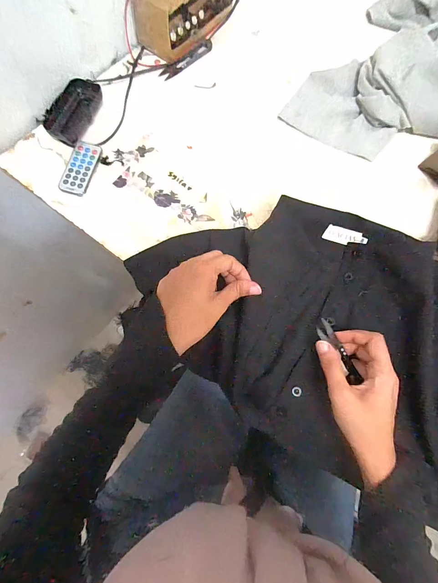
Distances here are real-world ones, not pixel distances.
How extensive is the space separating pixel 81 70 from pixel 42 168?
0.569ft

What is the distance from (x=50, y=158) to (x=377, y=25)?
61.4 centimetres

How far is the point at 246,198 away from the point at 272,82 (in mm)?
224

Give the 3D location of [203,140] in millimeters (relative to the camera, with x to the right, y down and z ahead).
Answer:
(-24, -238, 450)

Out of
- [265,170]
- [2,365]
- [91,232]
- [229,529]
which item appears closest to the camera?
[229,529]

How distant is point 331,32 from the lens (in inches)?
20.36

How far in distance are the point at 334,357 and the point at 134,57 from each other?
565mm

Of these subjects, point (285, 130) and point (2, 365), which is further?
point (2, 365)

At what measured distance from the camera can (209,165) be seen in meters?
0.438

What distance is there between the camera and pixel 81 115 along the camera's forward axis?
0.433m

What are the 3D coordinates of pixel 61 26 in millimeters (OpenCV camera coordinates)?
(-216, -364, 392)

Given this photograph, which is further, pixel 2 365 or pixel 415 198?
pixel 2 365

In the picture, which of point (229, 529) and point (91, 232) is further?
point (91, 232)

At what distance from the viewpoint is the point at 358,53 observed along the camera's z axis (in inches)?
19.29

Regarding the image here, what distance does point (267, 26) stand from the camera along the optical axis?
0.516 m

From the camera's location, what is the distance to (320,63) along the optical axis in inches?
19.19

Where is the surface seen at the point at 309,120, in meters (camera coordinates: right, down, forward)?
(0.146, -0.275, 0.460)

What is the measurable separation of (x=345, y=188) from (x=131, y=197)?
0.322m

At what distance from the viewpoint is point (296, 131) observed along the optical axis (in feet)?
1.499

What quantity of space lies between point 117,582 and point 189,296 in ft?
0.685

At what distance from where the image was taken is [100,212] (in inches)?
16.02

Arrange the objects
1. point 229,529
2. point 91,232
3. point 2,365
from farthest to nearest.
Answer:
point 2,365, point 91,232, point 229,529

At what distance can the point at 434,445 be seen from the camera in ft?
1.035
